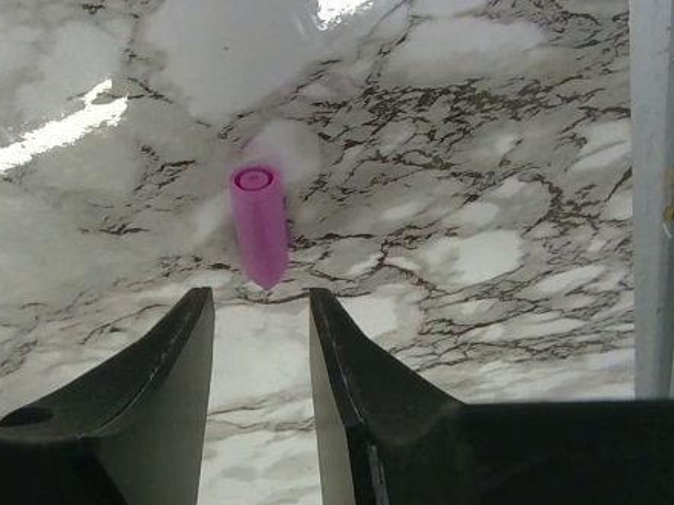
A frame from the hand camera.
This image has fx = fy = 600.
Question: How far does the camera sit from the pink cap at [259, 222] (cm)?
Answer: That's 14.6 centimeters.

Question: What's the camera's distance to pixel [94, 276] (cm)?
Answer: I'd say 16.0 centimeters.

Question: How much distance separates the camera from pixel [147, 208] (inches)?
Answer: I'd say 5.8 inches.

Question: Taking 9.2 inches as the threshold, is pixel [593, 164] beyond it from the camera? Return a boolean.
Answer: false

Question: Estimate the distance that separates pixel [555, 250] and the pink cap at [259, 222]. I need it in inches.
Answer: 3.6 inches or so.

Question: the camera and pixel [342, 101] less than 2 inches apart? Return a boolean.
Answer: false

